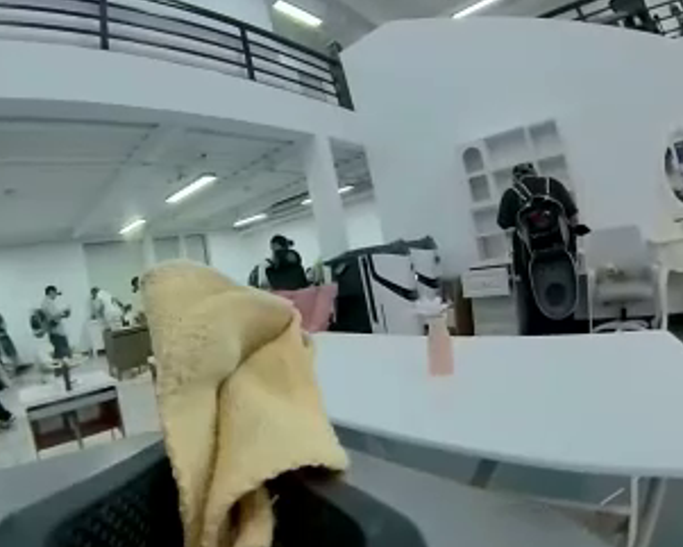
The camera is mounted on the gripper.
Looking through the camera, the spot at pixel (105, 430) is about 1.8 m away.
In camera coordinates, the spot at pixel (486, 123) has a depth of 3.2 m.
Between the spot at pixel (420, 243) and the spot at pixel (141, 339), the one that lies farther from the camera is the spot at pixel (141, 339).
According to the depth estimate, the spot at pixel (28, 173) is 2.5 m from the camera.
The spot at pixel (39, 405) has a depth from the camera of 1.3 m.
